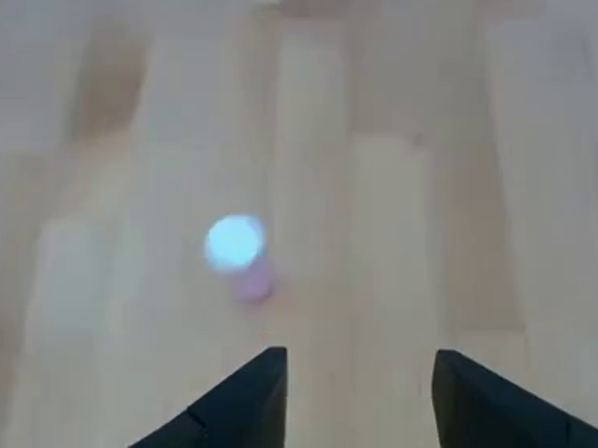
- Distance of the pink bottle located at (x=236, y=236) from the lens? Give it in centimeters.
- approx. 24.4 centimeters
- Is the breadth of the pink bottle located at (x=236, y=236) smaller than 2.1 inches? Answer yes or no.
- yes
